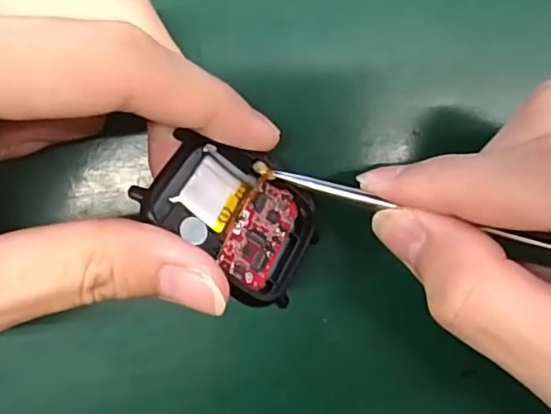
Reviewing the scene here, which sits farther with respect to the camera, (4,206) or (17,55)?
(4,206)

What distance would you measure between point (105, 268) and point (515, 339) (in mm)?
90

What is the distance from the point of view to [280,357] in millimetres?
172

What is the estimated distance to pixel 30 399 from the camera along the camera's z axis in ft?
0.538

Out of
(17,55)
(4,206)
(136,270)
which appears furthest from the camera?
(4,206)

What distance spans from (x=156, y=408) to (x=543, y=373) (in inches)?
4.29

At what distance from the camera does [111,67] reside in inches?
4.45

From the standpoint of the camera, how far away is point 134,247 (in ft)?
0.405

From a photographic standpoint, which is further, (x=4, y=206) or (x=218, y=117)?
(x=4, y=206)

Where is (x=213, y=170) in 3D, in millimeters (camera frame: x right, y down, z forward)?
(-17, -10, 148)

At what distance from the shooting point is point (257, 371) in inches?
6.75

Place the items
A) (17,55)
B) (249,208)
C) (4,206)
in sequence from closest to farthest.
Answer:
(17,55), (249,208), (4,206)

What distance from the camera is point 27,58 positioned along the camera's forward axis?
4.10 inches

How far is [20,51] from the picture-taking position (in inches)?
4.07

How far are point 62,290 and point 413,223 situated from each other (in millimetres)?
84

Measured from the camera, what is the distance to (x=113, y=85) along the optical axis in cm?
11.4

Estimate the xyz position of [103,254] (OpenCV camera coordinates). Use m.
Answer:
(-0.038, 0.011, 0.123)

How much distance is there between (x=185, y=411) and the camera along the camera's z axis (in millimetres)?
169

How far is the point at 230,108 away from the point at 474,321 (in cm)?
7.5

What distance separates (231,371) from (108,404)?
38mm

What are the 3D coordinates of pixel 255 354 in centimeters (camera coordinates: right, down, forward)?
(-0.6, 4.6, 17.1)

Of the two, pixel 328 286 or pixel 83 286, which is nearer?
pixel 83 286

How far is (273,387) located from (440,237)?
7.5 centimetres
